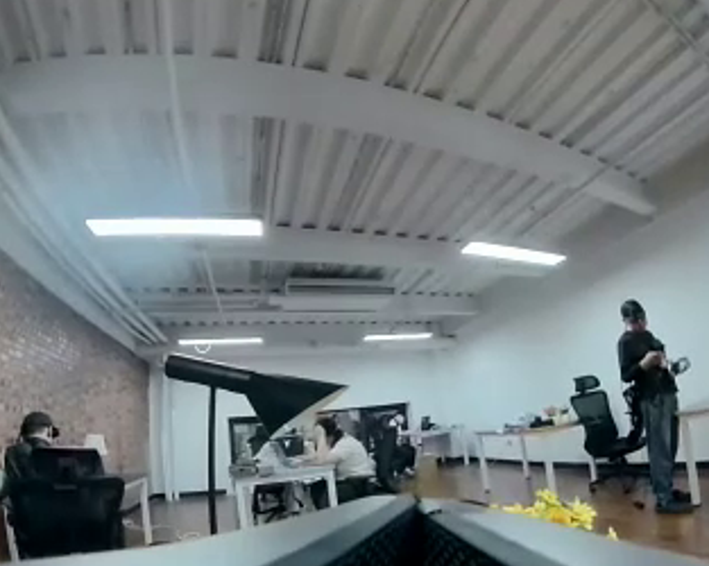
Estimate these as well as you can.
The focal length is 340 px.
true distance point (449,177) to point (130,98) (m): 2.50
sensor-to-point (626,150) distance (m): 2.57
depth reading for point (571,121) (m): 2.35
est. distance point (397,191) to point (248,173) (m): 1.34
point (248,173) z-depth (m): 2.83
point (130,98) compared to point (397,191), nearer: point (130,98)
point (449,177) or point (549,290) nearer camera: point (449,177)
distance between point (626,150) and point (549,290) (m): 2.39
